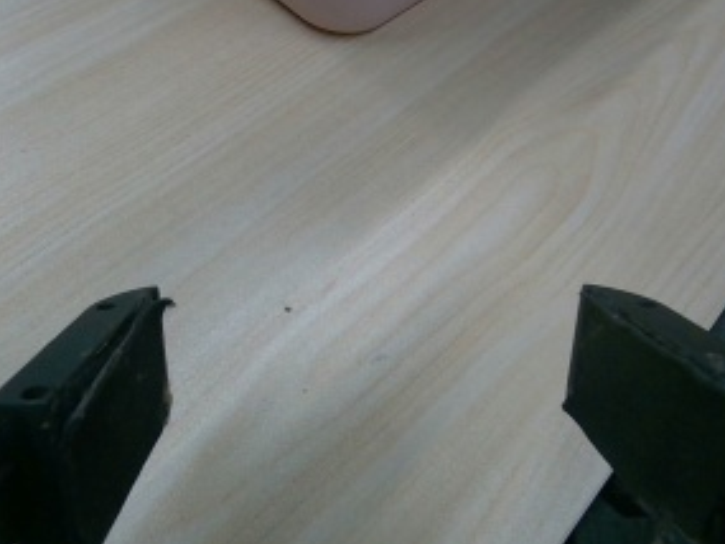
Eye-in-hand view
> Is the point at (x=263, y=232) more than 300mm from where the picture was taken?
No.
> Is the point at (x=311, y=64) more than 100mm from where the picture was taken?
Yes.
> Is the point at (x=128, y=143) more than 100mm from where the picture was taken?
Yes.
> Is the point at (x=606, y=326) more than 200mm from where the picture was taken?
No.
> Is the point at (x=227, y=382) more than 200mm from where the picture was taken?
No.
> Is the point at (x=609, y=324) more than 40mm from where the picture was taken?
Yes.
